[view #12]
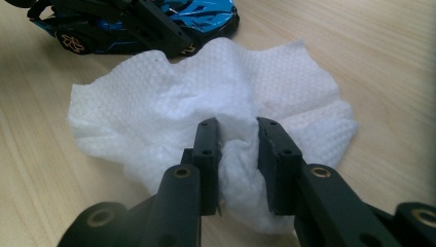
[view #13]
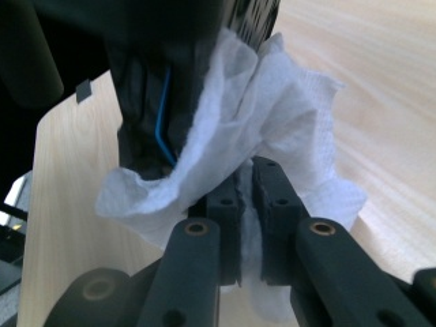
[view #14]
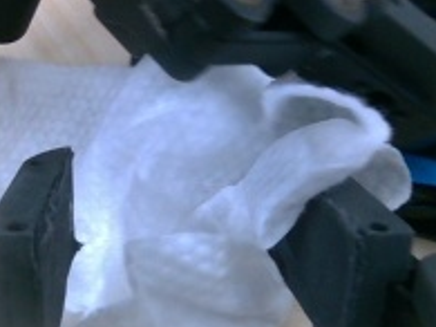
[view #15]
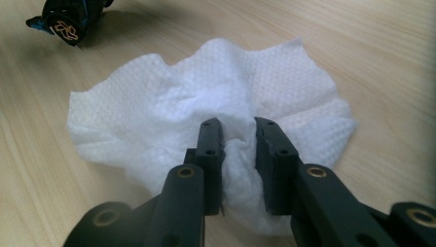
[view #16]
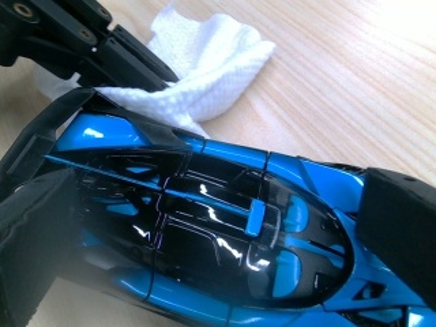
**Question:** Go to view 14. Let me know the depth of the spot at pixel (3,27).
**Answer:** 155 millimetres

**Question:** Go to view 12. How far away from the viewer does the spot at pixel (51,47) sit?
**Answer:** 192 millimetres

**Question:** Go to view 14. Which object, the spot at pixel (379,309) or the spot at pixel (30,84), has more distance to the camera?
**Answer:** the spot at pixel (30,84)

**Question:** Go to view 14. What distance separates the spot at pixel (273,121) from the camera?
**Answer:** 86 millimetres

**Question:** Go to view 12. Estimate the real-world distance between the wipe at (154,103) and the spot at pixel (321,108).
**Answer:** 77 millimetres

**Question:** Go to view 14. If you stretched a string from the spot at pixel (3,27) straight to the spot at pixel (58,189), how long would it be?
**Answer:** 101 millimetres

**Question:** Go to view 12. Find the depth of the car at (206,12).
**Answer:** 153 millimetres

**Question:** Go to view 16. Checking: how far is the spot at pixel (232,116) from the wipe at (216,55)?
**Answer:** 41 millimetres

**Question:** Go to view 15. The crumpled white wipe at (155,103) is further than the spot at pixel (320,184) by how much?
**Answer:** 41 millimetres

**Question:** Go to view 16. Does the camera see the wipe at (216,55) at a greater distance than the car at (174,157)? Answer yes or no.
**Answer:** yes

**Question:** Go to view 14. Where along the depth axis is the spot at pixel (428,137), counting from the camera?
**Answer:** 92 millimetres

